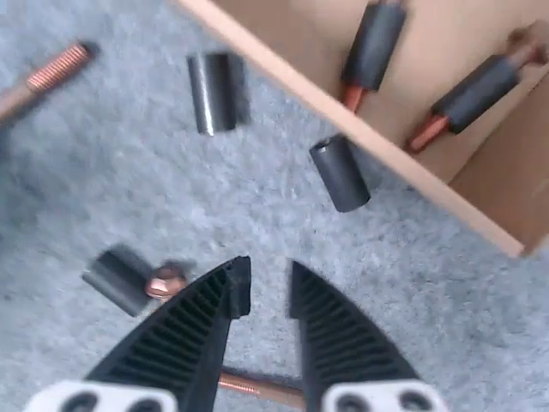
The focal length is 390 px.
(1) What's the distance from my viewpoint to the spot at pixel column 280, row 394 (cm)? Roughly is fine.
Solution: 23
(2) What's the distance from my viewpoint to the cardboard box at column 343, row 112 (cm)? Roughly is fine.
Solution: 12
(3) What's the distance from my viewpoint to the spot at pixel column 353, row 192 (cm)? Roughly is fine.
Solution: 18
(4) What's the distance from my viewpoint to the spot at pixel column 449, row 153 (cm)? Roughly is fine.
Solution: 20
(5) What's the distance from my viewpoint to the spot at pixel column 48, row 319 (cm)? Roughly is fine.
Solution: 21
(6) What's the distance from my viewpoint to the spot at pixel column 226, row 57 (cm)? Roughly is fine.
Solution: 17
